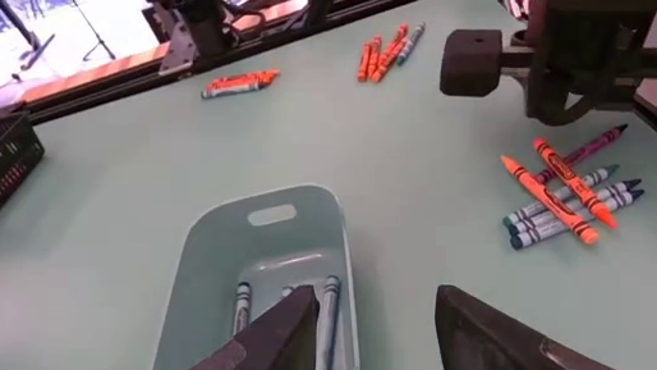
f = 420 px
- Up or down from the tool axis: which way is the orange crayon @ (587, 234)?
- Down.
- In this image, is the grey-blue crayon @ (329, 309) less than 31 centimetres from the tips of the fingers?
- Yes.
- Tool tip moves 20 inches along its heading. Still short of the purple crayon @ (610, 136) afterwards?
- No.
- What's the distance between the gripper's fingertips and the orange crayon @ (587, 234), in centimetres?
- Approximately 20.2 centimetres.
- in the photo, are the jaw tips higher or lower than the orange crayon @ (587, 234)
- Lower.
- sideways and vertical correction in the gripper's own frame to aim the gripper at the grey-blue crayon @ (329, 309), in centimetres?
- Left by 1.6 centimetres, then down by 7.9 centimetres.
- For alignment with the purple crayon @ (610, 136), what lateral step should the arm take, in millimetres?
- Right by 194 millimetres.
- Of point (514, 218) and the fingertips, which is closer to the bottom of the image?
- The fingertips.
